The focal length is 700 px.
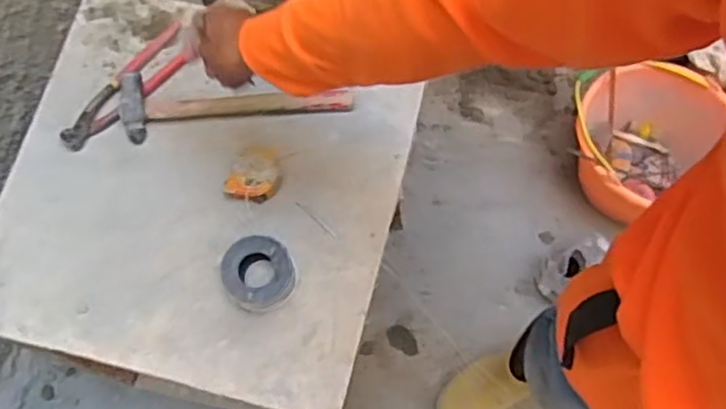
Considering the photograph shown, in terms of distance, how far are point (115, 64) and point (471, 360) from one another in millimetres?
825

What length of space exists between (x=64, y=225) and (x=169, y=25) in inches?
12.07

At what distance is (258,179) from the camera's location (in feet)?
2.815

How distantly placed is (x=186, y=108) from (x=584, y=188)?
876 mm

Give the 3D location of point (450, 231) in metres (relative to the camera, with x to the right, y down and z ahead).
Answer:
(0.179, 0.055, 1.420)

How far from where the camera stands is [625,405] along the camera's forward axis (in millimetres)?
528

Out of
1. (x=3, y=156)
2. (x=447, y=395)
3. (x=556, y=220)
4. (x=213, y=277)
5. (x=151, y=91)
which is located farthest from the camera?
(x=556, y=220)

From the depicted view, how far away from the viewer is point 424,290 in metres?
1.375

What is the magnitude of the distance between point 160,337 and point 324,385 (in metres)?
0.207

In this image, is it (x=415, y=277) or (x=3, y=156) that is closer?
(x=3, y=156)

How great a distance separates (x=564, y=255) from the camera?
1227 mm

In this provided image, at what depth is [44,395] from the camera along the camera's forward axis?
1346 mm

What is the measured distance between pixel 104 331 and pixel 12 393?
2.004 ft

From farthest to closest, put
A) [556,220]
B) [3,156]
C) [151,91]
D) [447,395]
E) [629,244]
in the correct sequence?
1. [556,220]
2. [447,395]
3. [3,156]
4. [151,91]
5. [629,244]

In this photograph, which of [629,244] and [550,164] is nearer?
[629,244]

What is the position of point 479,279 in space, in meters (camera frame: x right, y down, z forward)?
(0.230, 0.149, 1.380)

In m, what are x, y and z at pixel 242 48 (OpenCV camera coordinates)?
(-0.106, -0.137, 0.611)

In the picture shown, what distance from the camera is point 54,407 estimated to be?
1339mm

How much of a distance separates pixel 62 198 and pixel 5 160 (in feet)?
1.037

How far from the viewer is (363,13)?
0.494 m

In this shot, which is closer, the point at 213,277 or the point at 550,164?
the point at 213,277

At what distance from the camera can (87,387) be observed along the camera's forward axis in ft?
4.370

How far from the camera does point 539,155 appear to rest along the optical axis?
146.7 cm
